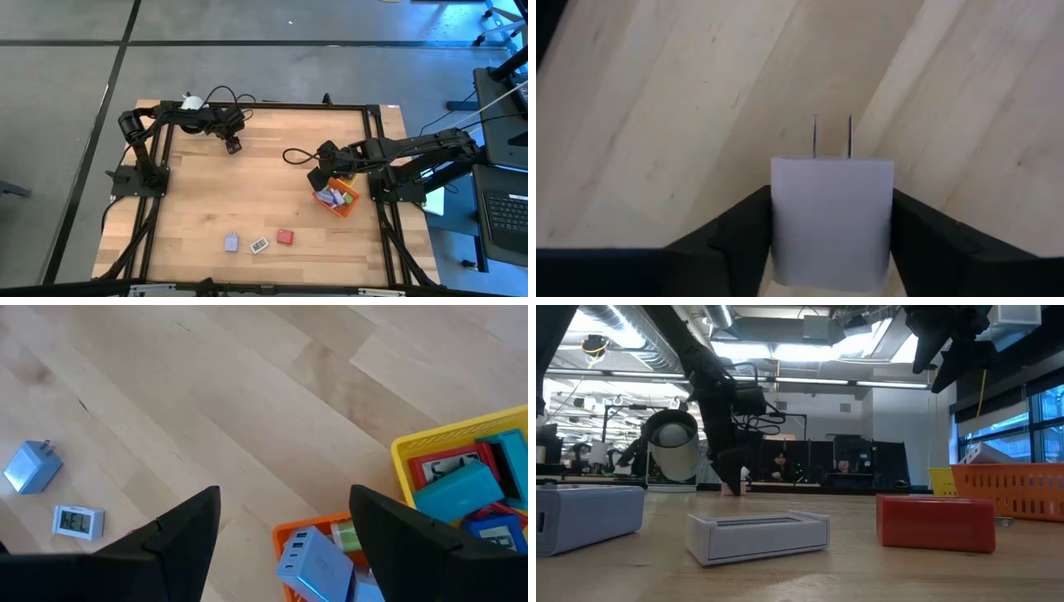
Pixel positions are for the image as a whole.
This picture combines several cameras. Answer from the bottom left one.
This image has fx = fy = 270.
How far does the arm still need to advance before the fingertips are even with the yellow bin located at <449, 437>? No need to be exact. Roughly 4 in
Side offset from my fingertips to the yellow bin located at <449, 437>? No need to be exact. Right: 5 in
